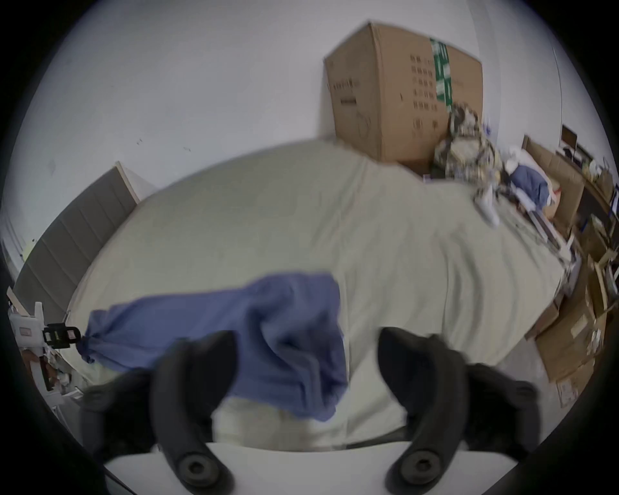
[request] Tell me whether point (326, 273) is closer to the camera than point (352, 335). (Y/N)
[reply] N
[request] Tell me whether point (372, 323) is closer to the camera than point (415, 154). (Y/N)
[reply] Y
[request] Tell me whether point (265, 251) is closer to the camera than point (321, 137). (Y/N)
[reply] Y
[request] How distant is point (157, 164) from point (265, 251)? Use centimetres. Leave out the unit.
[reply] 124.2
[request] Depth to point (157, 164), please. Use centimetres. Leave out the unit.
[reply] 86.8
